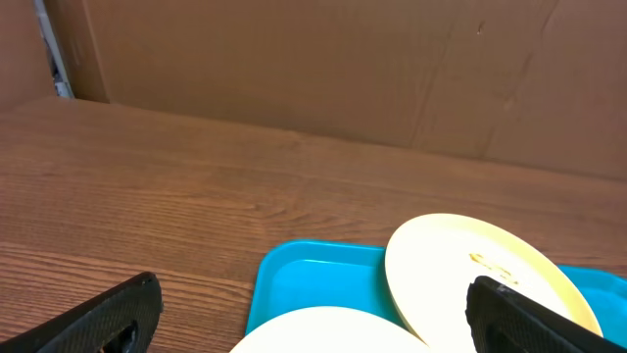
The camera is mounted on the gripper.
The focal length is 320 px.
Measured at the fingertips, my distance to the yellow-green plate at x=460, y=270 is 278 mm.
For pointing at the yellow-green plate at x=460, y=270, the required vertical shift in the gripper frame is down.
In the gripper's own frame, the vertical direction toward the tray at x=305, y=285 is down.
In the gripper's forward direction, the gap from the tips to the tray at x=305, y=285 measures 154 mm.
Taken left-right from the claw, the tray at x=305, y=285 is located 9 mm to the left.
